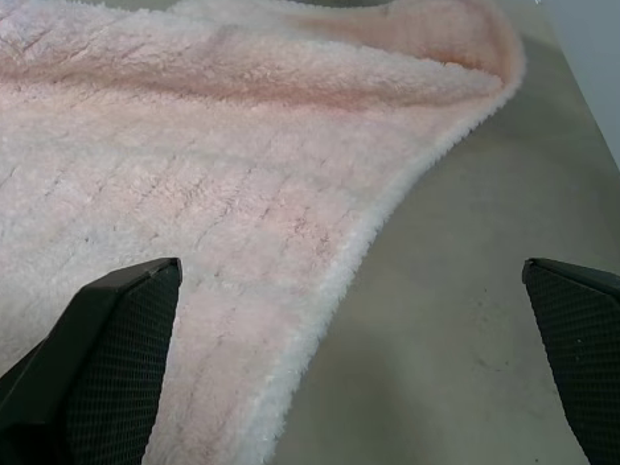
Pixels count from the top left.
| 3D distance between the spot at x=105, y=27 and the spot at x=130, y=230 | 9.2 centimeters |
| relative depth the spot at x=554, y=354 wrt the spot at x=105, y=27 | -10.1 centimeters |
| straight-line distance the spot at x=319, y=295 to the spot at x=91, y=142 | 9.5 centimeters |
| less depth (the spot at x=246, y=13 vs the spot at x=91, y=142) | The spot at x=91, y=142 |
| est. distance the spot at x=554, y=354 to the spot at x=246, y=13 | 25.4 centimeters |
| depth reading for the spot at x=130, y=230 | 15.0 centimeters |
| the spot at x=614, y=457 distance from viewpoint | 7.5 centimeters |
